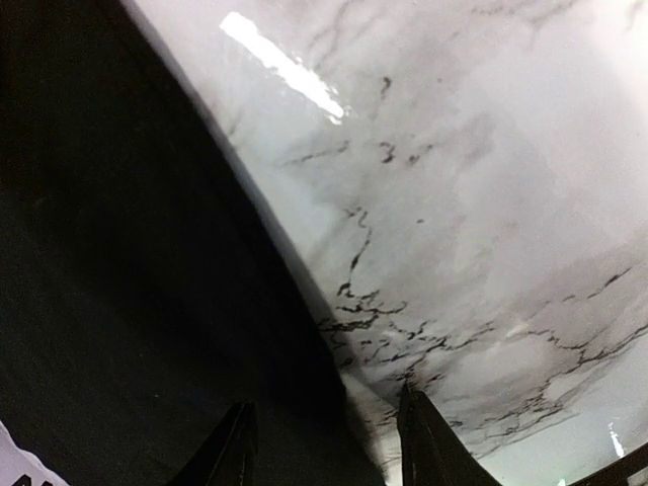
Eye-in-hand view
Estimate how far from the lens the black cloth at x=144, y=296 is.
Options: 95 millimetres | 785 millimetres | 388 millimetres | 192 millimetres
95 millimetres
